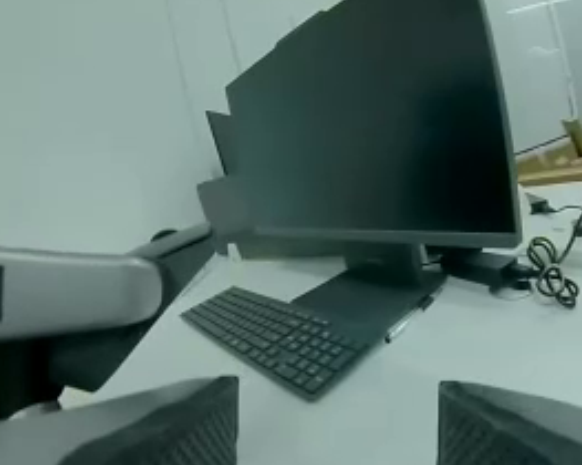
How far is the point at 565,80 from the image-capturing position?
1792mm

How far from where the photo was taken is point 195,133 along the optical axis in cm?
134.4

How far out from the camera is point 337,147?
455 millimetres

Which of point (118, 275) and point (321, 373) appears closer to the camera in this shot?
point (118, 275)

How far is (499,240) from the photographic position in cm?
29.8

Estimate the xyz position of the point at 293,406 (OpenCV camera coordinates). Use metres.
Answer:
(-0.001, 0.187, 0.339)

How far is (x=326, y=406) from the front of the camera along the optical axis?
0.33 m

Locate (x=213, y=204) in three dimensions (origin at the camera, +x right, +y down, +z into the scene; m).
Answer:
(-0.236, -0.083, 1.013)

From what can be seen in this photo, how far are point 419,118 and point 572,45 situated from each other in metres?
2.57

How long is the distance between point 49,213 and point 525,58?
2934 millimetres

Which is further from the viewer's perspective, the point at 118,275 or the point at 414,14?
the point at 414,14

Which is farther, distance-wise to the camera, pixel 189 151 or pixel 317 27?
pixel 189 151

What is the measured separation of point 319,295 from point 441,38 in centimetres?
43.6

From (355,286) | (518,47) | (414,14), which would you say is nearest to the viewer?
(414,14)

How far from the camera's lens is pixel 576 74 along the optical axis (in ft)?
5.66

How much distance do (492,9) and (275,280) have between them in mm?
2679

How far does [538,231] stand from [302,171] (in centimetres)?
48.9

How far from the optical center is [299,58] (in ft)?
1.52

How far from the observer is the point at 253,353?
1.462ft

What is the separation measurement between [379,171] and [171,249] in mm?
322

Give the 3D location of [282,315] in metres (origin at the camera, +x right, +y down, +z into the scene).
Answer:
(-0.016, 0.133, 0.532)

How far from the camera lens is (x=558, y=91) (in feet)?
6.06

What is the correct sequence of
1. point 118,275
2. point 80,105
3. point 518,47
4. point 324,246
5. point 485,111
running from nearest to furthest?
point 118,275, point 485,111, point 324,246, point 80,105, point 518,47
